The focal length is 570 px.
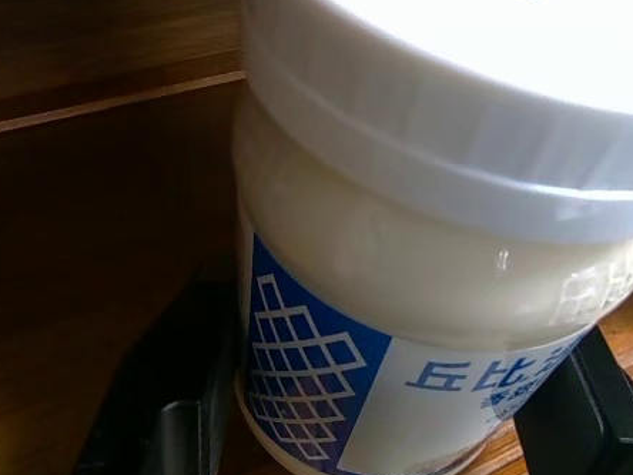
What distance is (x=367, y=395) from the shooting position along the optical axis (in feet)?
0.232

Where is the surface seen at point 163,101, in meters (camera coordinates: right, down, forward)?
(-0.052, -0.047, 0.195)

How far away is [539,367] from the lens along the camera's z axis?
0.066m

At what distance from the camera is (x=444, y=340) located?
0.060m

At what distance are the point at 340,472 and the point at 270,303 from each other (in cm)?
3.6

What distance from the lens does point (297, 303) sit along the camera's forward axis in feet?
0.215

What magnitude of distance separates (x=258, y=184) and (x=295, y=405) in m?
0.034

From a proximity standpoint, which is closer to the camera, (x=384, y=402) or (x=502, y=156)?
(x=502, y=156)

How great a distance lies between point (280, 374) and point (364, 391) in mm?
13

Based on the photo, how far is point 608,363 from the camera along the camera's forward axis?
7.6 cm

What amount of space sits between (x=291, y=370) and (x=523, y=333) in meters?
0.031

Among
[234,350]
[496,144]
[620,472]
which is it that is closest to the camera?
[496,144]

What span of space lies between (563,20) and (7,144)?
174 millimetres

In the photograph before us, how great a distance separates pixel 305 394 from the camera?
76mm

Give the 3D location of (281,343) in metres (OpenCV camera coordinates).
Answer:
(-0.004, 0.013, 0.072)

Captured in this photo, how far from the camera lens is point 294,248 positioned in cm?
6.1

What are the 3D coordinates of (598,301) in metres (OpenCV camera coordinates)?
(0.030, 0.007, 0.059)

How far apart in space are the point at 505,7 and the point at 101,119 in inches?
6.46

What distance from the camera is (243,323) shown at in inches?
3.23

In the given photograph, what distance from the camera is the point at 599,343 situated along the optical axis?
3.09 inches

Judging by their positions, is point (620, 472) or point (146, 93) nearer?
point (620, 472)

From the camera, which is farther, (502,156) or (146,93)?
(146,93)

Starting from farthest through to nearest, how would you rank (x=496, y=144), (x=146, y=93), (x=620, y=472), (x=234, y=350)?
1. (x=146, y=93)
2. (x=234, y=350)
3. (x=620, y=472)
4. (x=496, y=144)
